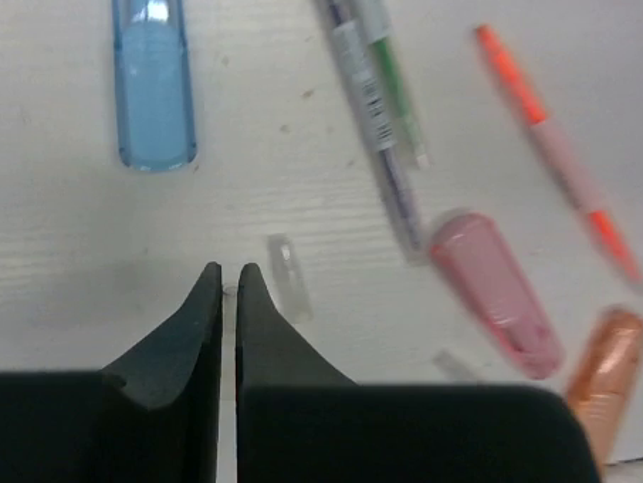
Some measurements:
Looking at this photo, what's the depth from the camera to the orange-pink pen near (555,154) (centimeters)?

23.2

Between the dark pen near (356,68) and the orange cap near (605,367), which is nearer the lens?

dark pen

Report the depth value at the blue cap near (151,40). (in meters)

0.181

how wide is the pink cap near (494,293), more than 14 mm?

Yes

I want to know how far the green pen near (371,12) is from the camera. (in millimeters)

201

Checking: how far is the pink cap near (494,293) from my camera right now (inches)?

9.1

